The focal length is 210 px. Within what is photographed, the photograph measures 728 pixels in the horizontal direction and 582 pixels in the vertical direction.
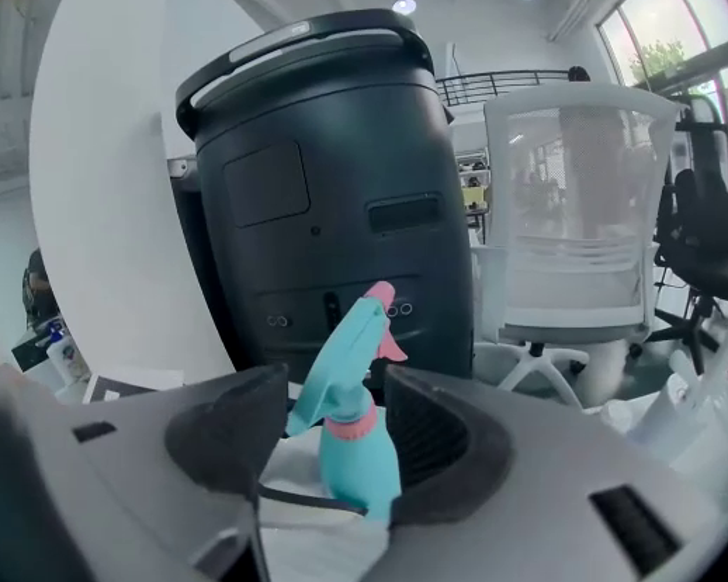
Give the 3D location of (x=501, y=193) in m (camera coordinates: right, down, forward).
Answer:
(0.292, -0.194, 0.382)

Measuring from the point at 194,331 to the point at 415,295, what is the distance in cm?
41.5

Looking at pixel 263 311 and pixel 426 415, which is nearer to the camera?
pixel 426 415

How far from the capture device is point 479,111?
378.9 cm

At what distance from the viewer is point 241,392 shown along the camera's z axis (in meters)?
0.062

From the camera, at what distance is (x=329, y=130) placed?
0.857ft

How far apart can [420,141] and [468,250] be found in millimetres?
213

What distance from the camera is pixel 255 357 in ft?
1.475

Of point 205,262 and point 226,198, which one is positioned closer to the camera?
point 226,198

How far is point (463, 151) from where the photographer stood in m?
4.622

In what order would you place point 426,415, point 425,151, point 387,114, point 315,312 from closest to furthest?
point 426,415, point 387,114, point 425,151, point 315,312

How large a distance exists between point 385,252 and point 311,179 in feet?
0.541

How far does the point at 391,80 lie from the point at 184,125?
39.5 cm

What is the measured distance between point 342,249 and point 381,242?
0.064 m

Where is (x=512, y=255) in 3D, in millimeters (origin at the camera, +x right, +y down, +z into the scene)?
(342, -73, 440)

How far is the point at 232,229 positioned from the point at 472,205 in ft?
13.562

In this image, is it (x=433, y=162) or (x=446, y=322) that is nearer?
(x=433, y=162)

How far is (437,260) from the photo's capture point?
0.352 m

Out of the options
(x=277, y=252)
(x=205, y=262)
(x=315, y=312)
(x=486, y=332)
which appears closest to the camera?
(x=277, y=252)

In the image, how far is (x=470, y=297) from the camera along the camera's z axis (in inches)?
16.28

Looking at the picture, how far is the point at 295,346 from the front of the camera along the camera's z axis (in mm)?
413

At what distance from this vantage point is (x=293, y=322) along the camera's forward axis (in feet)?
1.294

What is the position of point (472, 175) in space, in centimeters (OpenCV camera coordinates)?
(263.4, -263.1, 433.3)
